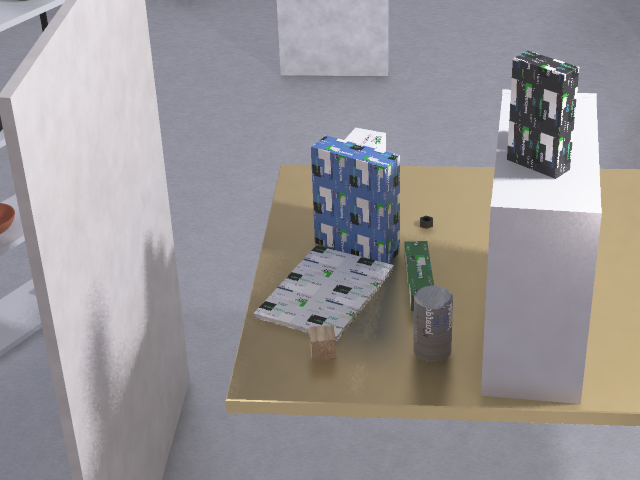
[request] Depth comparison between point (520,227) and the book at (324,291): which is farther?
[reply] the book at (324,291)
[request] Identify whichever of point (567,34) and the can at (433,324) lies farther from the camera.
[reply] point (567,34)
[request] I'd like the distance from the camera to the box at (417,267).
[reply] ~2.26 m
[request] Point (351,315) is how far from the camera?
[reply] ~2.18 m
[request] Which object lies further away from the lens, point (326,244) or point (374,370)?
[reply] point (326,244)
[request] Compute the norm of the vector from the book at (324,291) to point (374,370).
[reply] ~0.24 m
